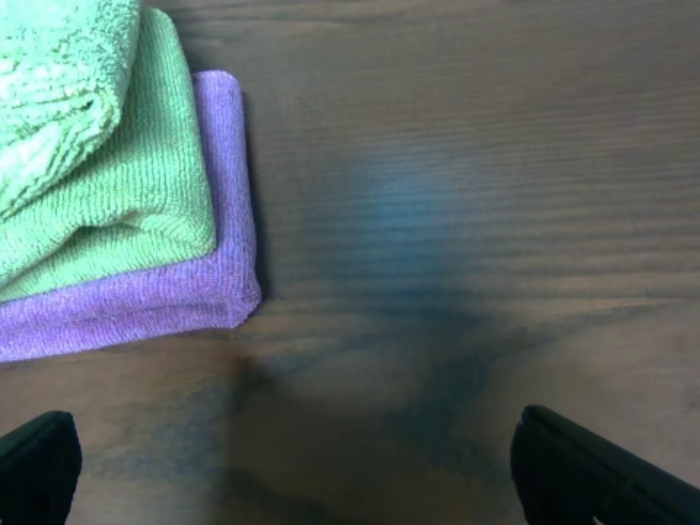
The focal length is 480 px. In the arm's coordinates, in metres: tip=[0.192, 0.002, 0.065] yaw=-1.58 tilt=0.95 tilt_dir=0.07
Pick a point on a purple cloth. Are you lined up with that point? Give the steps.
Purple cloth: pixel (197, 293)
Spot straight below the gripper: (305, 466)
Offset right in the image ≈ -0.037 m
Offset up in the image ≈ 0.055 m
Image right, in the arm's axes = (cos(yaw), sin(yaw)) = (cos(-1.58), sin(-1.58)) = (-0.009, -1.000)
Image up, in the arm's axes = (-sin(yaw), cos(yaw)) = (1.000, -0.009)
Move = offset right × image right + offset up × image up = -0.037 × (-0.009, -1.000) + 0.055 × (1.000, -0.009) = (0.055, 0.037) m
Goal = tip + move = (0.192, 0.002) + (0.055, 0.037) = (0.247, 0.039) m
Distance to move = √(0.055² + 0.037²) = 0.066 m
Lined up (within 0.02 m)? 0.066 ≥ 0.02, so no
